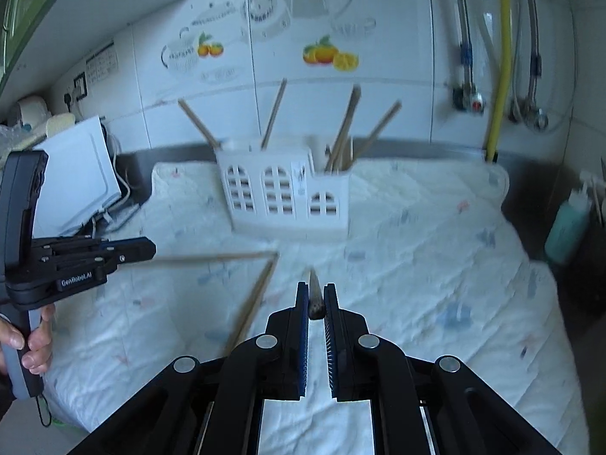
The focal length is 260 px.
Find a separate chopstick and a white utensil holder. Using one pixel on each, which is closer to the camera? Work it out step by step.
Separate chopstick: pixel (340, 141), depth ≈ 28.6 cm
White utensil holder: pixel (278, 191), depth ≈ 36.0 cm
Depths: 28.6 < 36.0
Closer to the camera: separate chopstick
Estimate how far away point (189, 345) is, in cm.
24.5
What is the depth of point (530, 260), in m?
0.314
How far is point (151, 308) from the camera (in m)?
0.286
